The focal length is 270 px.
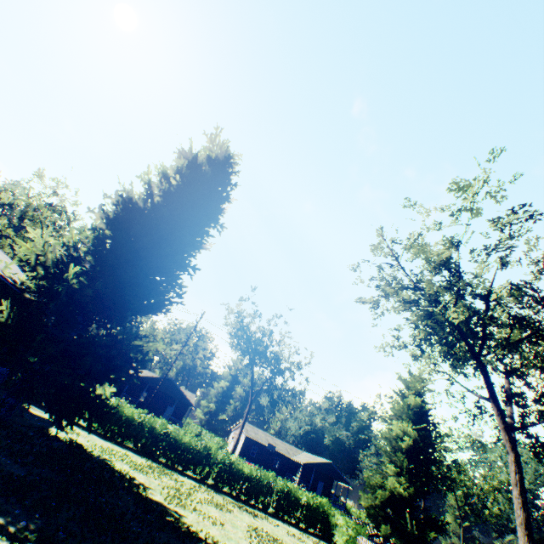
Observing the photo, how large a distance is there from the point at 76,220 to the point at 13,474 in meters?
34.8

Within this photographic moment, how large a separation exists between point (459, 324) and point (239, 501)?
19757 millimetres

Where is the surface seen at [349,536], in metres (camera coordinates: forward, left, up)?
(18.61, -5.32, -18.12)

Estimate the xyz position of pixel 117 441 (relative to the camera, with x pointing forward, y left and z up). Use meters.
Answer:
(17.80, 10.09, -11.10)

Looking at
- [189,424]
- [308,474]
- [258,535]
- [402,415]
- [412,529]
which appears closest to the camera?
[258,535]

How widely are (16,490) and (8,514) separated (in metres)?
1.12

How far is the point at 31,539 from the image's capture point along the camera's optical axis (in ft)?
17.8

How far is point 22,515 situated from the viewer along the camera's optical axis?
239 inches

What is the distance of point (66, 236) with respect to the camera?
486 inches

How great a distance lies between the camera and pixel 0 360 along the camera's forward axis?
10578 millimetres

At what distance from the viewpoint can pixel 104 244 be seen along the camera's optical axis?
14789 millimetres

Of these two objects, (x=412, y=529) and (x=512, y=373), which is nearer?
(x=512, y=373)

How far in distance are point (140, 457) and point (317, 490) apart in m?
49.1

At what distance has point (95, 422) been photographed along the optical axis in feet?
59.8

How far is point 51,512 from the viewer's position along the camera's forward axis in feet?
22.1

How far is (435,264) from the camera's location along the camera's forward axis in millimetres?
17766

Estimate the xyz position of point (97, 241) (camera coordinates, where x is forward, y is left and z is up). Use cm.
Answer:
(1411, 906, 157)

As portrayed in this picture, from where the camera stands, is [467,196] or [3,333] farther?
[467,196]

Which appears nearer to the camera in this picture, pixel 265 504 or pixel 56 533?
pixel 56 533

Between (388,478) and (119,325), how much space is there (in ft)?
82.8

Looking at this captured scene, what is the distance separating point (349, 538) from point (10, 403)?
71.6ft

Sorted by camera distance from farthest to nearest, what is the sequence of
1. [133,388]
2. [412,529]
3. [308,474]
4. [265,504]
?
[308,474]
[133,388]
[412,529]
[265,504]

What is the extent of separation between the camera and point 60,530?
6207 millimetres
